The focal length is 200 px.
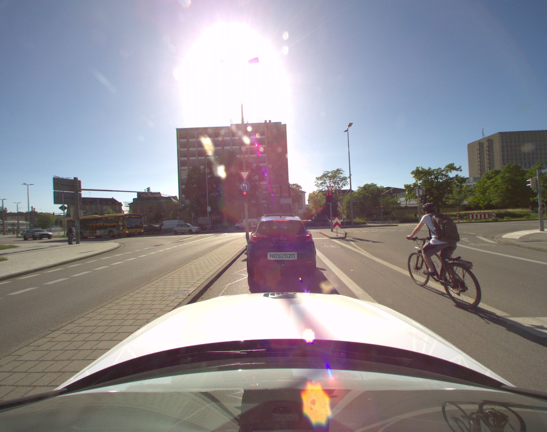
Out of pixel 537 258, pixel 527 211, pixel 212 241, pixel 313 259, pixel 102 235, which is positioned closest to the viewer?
pixel 313 259

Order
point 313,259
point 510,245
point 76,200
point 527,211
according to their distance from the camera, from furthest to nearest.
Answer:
point 527,211 → point 76,200 → point 510,245 → point 313,259

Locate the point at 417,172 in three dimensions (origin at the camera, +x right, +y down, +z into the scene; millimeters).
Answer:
(31370, -9302, 45870)

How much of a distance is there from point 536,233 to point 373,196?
31536 millimetres

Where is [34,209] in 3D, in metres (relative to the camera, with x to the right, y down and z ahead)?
(-63.70, -1.48, 53.71)

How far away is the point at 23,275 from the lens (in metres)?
6.86

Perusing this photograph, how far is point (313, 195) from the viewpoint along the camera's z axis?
7877cm

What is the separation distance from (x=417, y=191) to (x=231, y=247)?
2529 cm

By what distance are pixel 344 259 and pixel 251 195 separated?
49.1 meters

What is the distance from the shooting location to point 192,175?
1988 inches

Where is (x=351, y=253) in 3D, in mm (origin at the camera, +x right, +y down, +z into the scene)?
(2883, 1497, 7967)

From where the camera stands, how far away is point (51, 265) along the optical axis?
799 centimetres

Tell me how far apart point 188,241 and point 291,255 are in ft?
40.1

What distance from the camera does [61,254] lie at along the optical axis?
456 inches

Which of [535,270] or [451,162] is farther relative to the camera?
[451,162]

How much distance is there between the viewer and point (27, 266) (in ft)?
26.6

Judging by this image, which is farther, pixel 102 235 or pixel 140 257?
pixel 102 235

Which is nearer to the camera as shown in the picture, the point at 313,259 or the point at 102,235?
the point at 313,259

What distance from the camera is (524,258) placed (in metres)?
6.54

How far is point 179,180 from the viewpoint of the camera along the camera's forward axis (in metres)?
79.2

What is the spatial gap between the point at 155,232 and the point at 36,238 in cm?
1883

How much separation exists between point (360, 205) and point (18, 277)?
44.4 metres

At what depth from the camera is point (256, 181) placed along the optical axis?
6550cm
